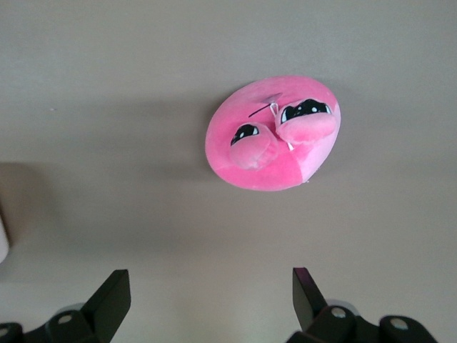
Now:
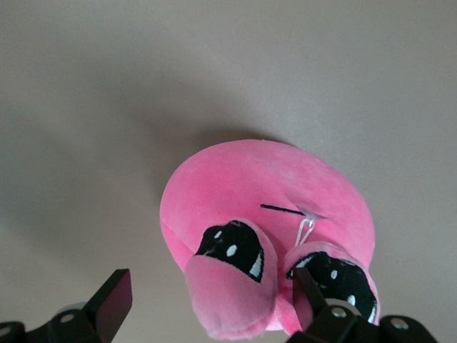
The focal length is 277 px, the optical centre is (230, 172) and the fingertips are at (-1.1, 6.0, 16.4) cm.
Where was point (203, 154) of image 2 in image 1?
[210, 123]
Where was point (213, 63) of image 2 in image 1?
[181, 79]
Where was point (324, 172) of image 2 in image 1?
[272, 80]
